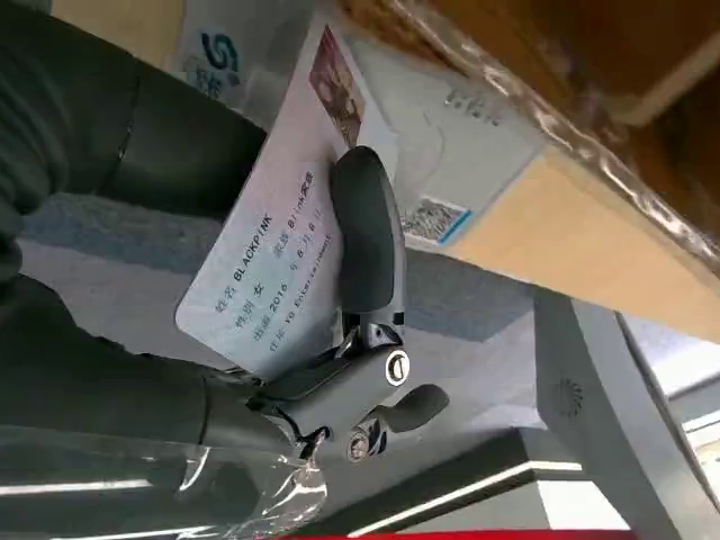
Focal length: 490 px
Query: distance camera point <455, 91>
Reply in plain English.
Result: It's about 15.3 cm away.
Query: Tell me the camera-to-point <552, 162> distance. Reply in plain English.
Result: That's 21.1 cm.
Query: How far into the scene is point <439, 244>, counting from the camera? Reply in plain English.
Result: Roughly 21.4 cm.
